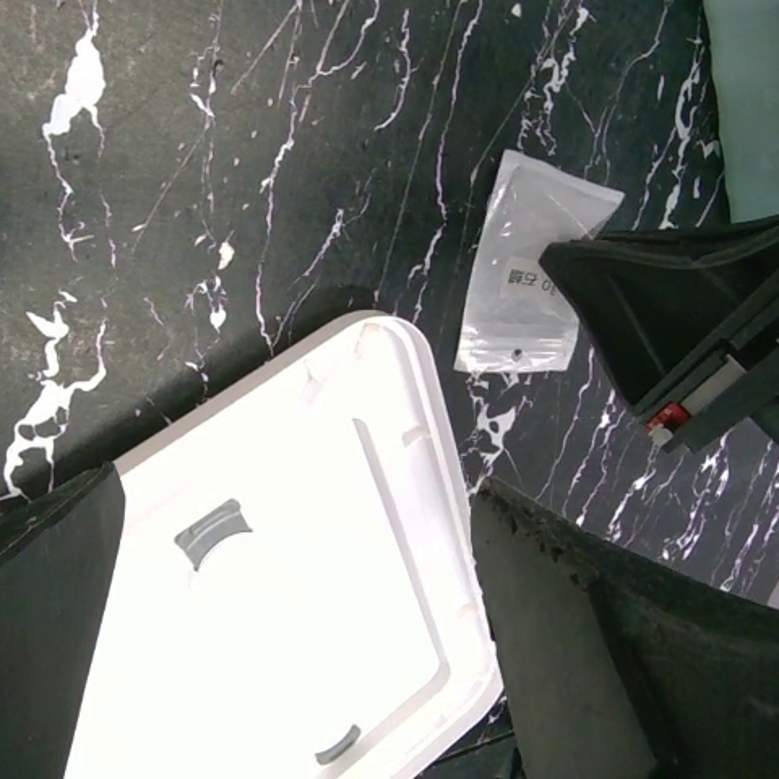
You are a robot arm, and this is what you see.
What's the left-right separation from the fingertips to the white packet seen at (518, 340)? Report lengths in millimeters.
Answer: It's 106 mm right.
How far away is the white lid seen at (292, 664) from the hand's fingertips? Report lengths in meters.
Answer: It measures 0.217 m.
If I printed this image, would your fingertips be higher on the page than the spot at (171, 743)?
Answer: Yes.
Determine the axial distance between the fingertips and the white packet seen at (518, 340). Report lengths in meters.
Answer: 0.154 m in the pointing direction.
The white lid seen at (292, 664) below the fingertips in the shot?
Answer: Yes.
